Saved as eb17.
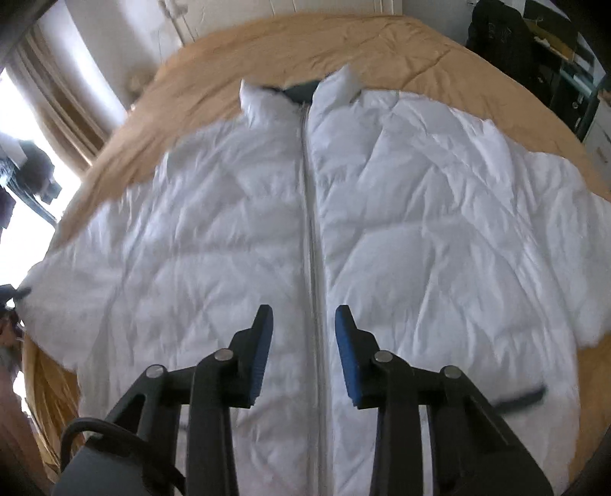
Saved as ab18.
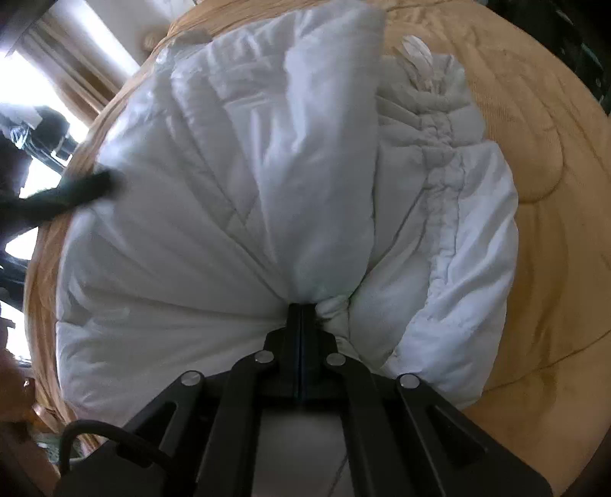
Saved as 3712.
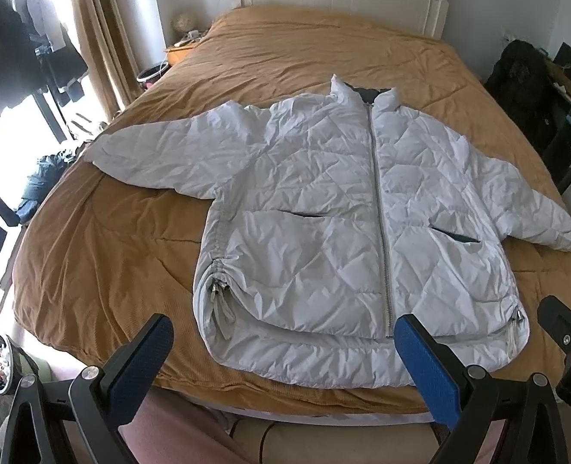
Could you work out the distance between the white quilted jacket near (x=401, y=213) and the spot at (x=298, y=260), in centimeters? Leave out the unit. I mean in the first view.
10.2
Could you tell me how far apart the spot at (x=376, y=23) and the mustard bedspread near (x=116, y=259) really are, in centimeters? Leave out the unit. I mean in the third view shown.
198.9
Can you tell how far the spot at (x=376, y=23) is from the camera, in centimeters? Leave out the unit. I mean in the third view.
133.2
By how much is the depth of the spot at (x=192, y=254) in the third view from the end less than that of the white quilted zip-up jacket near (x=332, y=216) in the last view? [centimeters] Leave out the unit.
25.4
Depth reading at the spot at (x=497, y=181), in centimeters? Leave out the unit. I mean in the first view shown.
17.9
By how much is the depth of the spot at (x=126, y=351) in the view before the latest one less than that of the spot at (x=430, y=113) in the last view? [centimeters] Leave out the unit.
63.2
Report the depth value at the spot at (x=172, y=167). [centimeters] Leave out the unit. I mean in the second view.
10.0
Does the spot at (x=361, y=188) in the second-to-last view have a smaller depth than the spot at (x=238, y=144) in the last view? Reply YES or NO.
YES
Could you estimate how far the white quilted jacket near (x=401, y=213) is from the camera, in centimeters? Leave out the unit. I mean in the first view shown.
19.6
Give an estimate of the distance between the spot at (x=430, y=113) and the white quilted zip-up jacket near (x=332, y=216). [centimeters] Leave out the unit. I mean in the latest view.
59.7
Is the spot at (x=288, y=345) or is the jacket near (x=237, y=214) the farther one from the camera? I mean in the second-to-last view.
jacket near (x=237, y=214)
